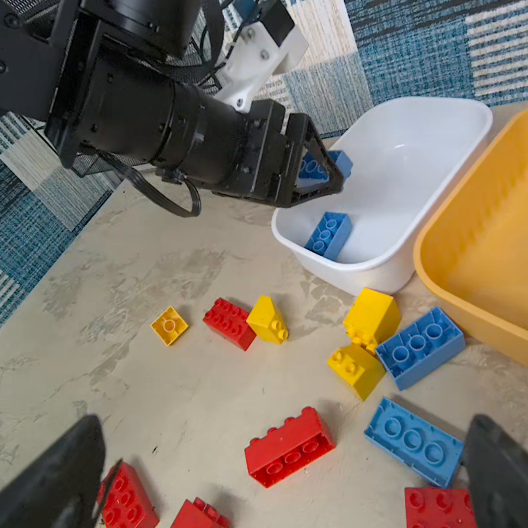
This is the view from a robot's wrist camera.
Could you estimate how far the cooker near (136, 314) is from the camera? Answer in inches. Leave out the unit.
Not in view

